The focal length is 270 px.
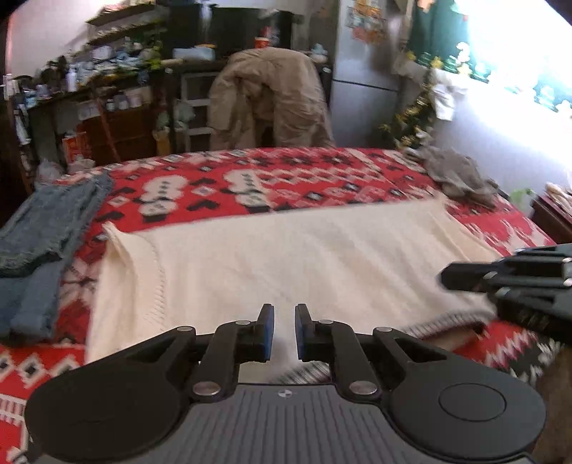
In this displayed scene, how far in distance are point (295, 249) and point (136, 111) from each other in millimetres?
1651

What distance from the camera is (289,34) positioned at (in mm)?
1518

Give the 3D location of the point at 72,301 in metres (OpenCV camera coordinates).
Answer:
(-0.196, 0.048, 0.183)

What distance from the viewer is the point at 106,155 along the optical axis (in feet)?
4.508

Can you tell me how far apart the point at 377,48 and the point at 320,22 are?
0.443 meters

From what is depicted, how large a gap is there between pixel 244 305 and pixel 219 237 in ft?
0.279

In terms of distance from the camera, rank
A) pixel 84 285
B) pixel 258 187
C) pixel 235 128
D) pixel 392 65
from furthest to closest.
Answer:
pixel 392 65, pixel 235 128, pixel 258 187, pixel 84 285

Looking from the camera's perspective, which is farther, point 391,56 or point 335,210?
point 391,56

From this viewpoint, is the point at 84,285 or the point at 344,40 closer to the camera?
the point at 84,285

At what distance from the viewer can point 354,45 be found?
1227mm

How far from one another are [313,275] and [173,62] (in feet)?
4.968

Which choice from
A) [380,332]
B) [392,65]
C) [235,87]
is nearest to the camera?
[380,332]

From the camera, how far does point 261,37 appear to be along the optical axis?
4.233 feet

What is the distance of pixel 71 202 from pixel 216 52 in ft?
4.731

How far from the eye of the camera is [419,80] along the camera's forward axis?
4.066 feet

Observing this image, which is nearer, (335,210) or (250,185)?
(335,210)

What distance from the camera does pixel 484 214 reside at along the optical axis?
0.371 meters

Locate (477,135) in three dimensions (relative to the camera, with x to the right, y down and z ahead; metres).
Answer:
(1.013, -0.601, 1.039)

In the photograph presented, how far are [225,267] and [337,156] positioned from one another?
40.2 cm

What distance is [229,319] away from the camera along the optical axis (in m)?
0.178

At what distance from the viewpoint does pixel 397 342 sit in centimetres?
8.4

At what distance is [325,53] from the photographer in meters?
1.297

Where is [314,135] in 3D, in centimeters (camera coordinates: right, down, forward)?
(13.2, -52.2, 114.1)
